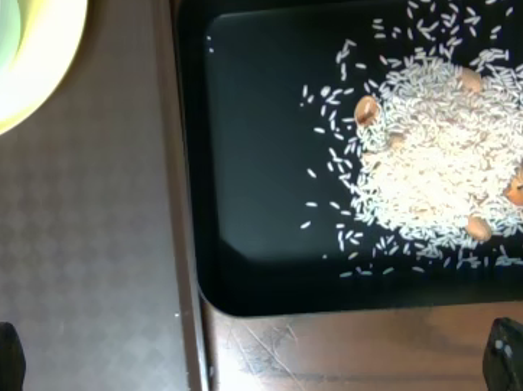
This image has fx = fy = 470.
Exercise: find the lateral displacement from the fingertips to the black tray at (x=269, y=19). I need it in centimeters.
Right 1.4 centimeters
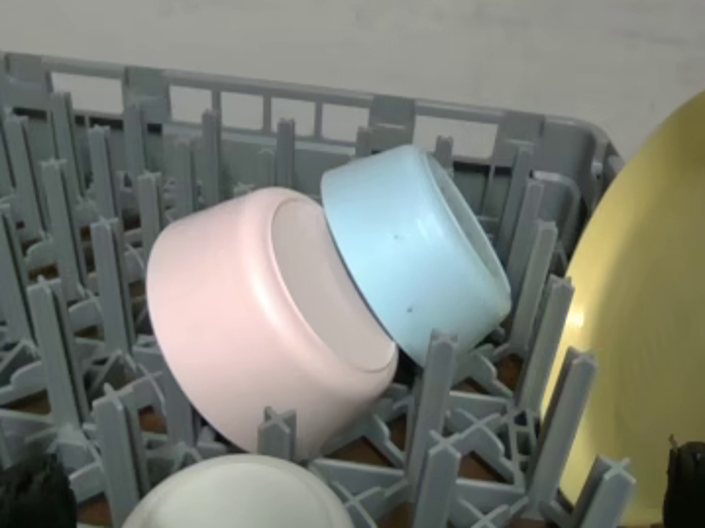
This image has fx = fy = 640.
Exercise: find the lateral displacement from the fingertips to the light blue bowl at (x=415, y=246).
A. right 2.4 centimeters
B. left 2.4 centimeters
A
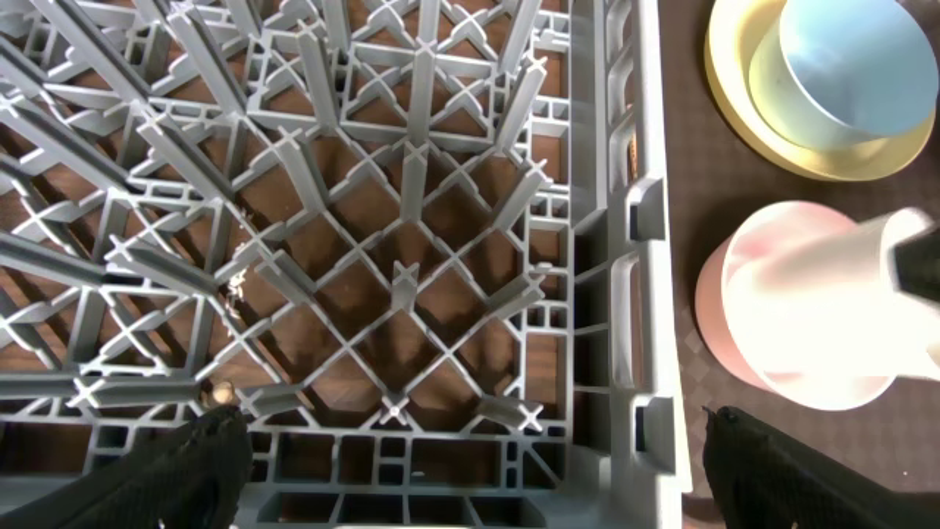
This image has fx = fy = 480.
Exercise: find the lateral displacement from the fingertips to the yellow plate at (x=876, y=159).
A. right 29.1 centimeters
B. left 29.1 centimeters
A
